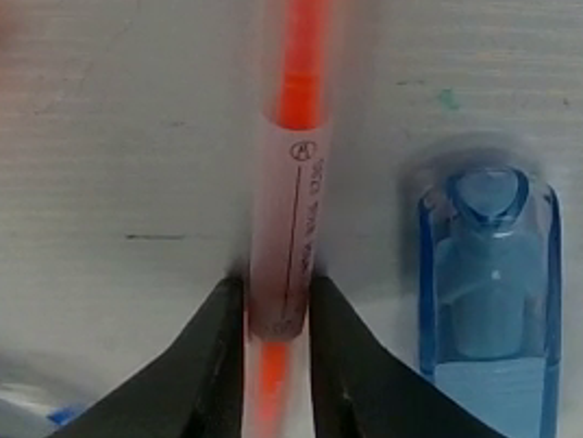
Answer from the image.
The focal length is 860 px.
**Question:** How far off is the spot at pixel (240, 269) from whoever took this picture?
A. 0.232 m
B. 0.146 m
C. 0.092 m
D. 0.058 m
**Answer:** B

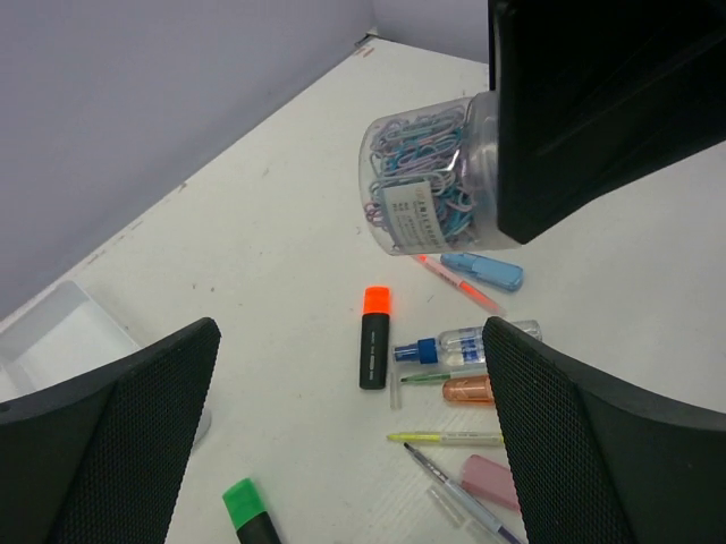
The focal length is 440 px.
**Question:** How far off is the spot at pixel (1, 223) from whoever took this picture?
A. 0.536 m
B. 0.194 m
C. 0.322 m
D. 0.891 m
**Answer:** A

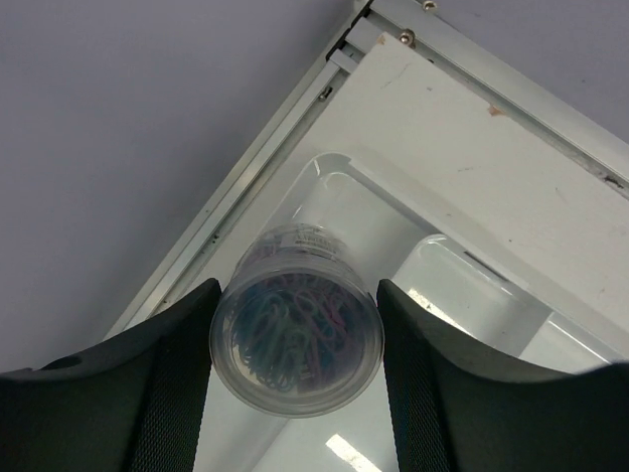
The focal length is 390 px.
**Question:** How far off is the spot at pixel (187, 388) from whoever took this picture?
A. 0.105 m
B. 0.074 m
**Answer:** A

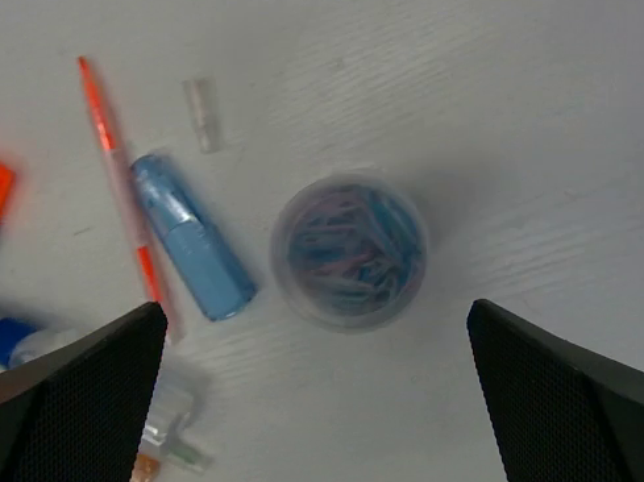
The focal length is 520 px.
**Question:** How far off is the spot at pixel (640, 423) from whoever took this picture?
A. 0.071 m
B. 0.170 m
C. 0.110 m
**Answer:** A

